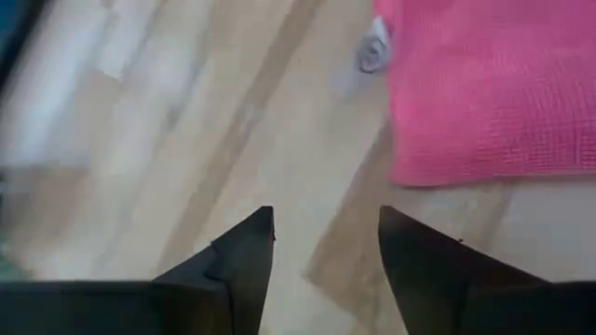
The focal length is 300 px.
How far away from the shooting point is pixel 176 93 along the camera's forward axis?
0.235m

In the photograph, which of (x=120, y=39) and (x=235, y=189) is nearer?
(x=235, y=189)

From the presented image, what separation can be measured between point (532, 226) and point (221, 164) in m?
0.174

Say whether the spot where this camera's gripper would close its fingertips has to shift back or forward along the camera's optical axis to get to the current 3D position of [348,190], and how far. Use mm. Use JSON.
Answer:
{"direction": "forward", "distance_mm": 56}

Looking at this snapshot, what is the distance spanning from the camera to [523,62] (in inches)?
5.36

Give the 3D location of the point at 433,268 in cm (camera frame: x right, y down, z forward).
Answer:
(3.1, 2.3, 7.0)

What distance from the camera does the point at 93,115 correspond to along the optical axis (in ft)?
0.900

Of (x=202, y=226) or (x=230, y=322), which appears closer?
(x=230, y=322)

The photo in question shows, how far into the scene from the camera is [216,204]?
19.9 cm

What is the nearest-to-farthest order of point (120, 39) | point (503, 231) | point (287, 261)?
point (503, 231) < point (287, 261) < point (120, 39)

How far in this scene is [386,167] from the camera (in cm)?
15.9

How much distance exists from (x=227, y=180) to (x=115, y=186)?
111 mm

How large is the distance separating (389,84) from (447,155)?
4.9 cm

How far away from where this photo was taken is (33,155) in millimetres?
303

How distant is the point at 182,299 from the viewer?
4.0 cm

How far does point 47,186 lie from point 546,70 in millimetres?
383

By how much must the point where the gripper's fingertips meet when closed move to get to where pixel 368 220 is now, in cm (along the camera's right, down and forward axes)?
(2.5, 0.7, 4.8)

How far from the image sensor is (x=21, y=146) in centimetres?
31.5

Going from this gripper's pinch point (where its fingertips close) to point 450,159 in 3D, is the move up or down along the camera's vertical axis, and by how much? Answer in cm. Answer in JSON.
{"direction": "up", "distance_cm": 2.4}

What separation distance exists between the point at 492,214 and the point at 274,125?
12.8cm

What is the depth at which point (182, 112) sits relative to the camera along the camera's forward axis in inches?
8.99

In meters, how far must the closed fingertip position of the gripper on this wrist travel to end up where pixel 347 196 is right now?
0.058

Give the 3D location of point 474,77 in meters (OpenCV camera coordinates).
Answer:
(0.083, -0.044, 0.142)

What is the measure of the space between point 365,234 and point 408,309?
0.243ft

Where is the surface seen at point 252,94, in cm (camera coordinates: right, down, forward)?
(-3.2, -5.2, 20.4)

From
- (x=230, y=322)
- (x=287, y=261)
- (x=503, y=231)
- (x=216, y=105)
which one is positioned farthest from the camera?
(x=216, y=105)

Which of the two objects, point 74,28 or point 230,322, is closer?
point 230,322
